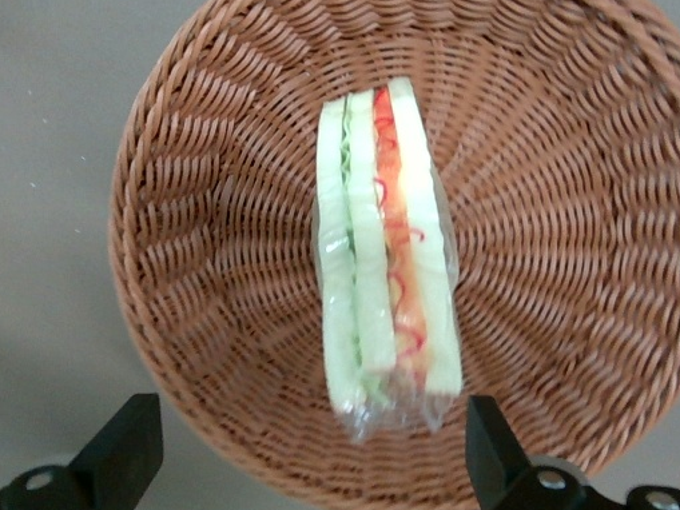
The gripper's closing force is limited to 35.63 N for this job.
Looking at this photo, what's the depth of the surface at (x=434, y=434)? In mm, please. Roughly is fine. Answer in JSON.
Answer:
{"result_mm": 300}
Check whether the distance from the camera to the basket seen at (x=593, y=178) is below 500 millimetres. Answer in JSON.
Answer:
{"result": true}
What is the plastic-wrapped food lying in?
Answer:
A round wicker basket
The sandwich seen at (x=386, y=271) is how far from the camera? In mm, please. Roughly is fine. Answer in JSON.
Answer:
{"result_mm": 191}
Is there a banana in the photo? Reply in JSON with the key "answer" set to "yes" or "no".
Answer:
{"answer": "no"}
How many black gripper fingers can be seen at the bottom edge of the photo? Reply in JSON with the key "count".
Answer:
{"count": 2}
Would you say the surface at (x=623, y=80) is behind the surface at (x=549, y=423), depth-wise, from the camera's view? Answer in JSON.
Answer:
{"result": false}
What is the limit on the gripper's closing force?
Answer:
35.63 N
